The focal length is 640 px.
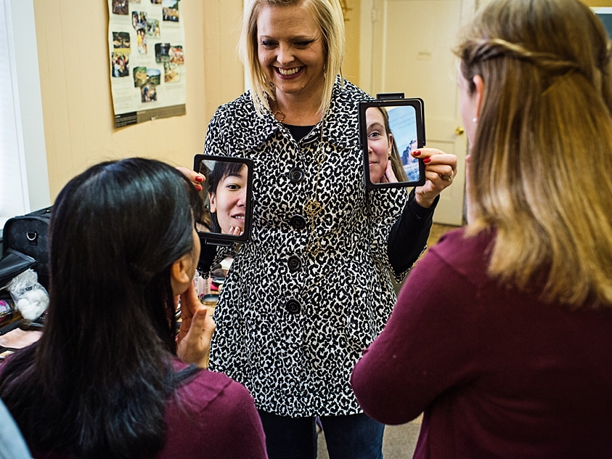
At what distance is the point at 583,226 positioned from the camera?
2.26 feet

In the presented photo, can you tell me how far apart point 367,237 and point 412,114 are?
0.30 metres

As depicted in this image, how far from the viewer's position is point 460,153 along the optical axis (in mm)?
4987

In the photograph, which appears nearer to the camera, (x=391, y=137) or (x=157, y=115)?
(x=391, y=137)

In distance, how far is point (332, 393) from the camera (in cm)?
140

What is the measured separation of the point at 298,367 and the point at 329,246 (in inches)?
10.9

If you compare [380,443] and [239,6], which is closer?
[380,443]

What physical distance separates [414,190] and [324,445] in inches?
60.9

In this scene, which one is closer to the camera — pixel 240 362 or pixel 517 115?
pixel 517 115

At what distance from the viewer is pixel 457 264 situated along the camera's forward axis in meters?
0.73

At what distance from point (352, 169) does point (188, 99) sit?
1.74 m

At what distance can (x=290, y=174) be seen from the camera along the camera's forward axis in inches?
55.7

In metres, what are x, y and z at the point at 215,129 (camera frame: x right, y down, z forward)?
(-0.21, -0.23, 1.50)

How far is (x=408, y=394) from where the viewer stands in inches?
31.9

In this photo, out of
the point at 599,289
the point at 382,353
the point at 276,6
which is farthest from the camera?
the point at 276,6

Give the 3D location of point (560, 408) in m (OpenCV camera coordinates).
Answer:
(0.29, 0.20, 0.72)

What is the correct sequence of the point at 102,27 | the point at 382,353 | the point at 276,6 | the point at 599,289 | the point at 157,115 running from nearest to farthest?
the point at 599,289 < the point at 382,353 < the point at 276,6 < the point at 102,27 < the point at 157,115

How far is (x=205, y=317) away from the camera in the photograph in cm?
107

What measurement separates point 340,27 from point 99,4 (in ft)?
3.82

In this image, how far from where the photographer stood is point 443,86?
500 cm

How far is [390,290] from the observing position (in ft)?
4.94

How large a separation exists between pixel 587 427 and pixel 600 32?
1.54 ft

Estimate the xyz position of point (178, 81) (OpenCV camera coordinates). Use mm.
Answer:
(-563, -654, 2830)
